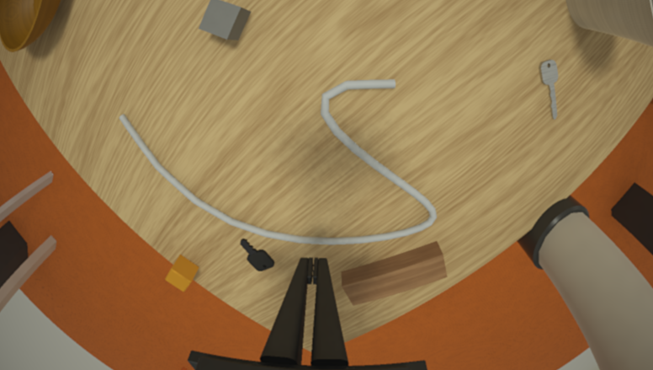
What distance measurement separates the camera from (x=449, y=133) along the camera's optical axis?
199 mm

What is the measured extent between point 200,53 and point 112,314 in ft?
8.148

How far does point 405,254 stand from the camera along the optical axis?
0.820 ft

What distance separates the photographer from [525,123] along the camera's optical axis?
191 mm

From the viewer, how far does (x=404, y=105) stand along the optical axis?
0.191m

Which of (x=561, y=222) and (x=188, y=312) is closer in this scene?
(x=561, y=222)

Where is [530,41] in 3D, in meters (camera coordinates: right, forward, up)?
(0.164, 0.159, 0.114)

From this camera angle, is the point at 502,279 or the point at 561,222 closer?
the point at 561,222

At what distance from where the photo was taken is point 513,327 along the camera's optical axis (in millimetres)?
1500

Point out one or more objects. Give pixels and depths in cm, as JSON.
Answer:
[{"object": "block", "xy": [224, 19], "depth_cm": 14.5}, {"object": "key", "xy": [257, 257], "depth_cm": 25.7}]

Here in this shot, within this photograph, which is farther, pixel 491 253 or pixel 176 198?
pixel 491 253

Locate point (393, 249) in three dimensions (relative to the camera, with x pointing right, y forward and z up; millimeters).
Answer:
(63, 252, -61)

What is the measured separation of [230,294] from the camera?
29.2 centimetres

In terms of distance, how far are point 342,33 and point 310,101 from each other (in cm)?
5.4

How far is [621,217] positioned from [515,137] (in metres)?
1.738

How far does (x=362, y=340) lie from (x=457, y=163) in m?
1.592

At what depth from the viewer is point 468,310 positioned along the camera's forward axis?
1.361 metres

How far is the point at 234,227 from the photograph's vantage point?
0.246 meters
